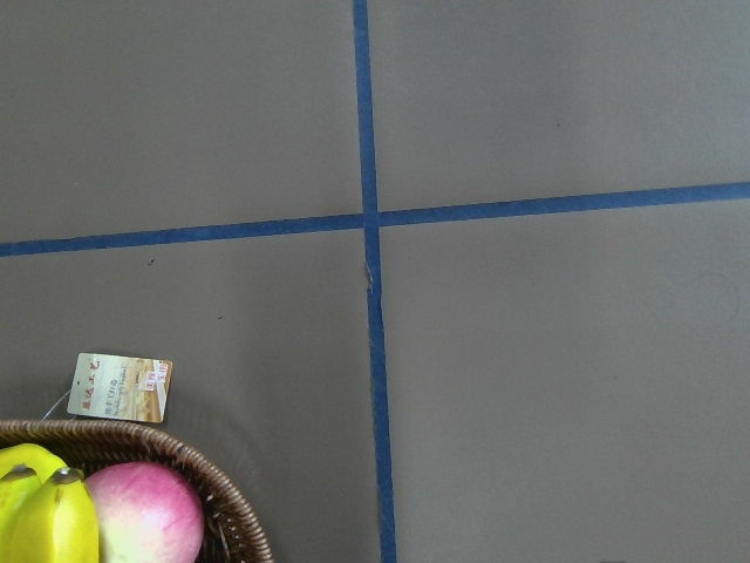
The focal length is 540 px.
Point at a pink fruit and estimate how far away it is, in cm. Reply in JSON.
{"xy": [147, 509], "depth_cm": 30.5}
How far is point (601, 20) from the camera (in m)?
0.354
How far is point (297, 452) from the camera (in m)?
0.365
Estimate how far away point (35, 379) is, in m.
0.393
